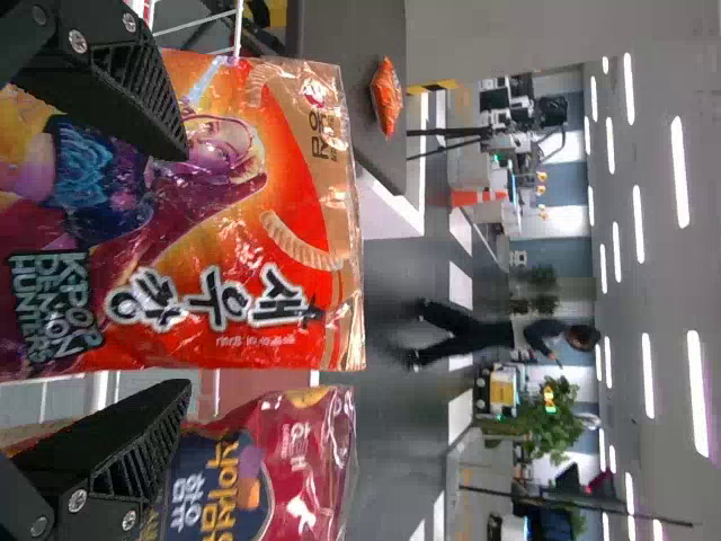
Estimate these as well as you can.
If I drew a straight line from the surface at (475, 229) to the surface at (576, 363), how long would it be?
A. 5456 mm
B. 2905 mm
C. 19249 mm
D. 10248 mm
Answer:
B
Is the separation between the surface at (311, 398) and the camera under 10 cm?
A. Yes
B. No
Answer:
B
